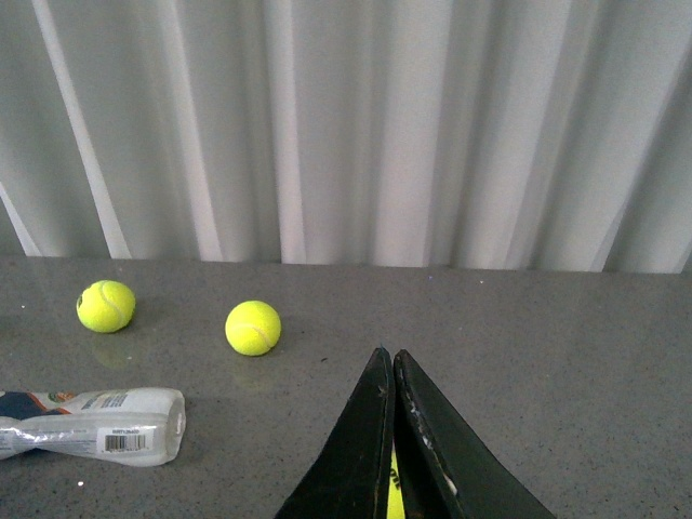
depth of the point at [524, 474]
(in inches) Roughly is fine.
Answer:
16
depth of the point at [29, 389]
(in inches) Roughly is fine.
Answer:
19
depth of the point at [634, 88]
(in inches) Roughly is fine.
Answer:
23
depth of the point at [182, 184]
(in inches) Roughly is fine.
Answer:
27
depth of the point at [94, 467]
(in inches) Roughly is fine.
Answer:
16
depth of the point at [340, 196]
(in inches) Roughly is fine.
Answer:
27
